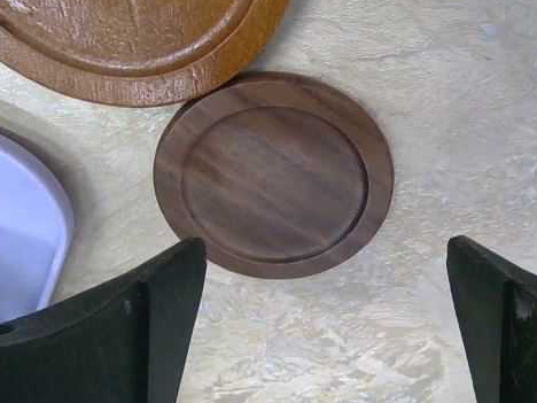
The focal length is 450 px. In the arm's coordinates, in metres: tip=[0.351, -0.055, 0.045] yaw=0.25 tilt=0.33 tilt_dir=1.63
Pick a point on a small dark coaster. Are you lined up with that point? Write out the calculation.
Small dark coaster: at (273, 173)
Spot straight below the gripper: (320, 196)
Gap right in the image ≈ -0.018 m
Gap up in the image ≈ 0.011 m
Image right, in the arm's axes = (cos(yaw), sin(yaw)) = (cos(0.25), sin(0.25)) = (0.969, 0.247)
Image up, in the arm's axes = (-sin(yaw), cos(yaw)) = (-0.247, 0.969)
Move = gap right × image right + gap up × image up = -0.018 × (0.969, 0.247) + 0.011 × (-0.247, 0.969) = (-0.020, 0.006) m
Goal = tip + move = (0.351, -0.055) + (-0.020, 0.006) = (0.331, -0.049) m
Length of the move = √((-0.020)² + 0.006²) = 0.021 m
Lined up (within 0.02 m)? 0.021 ≥ 0.02, so no
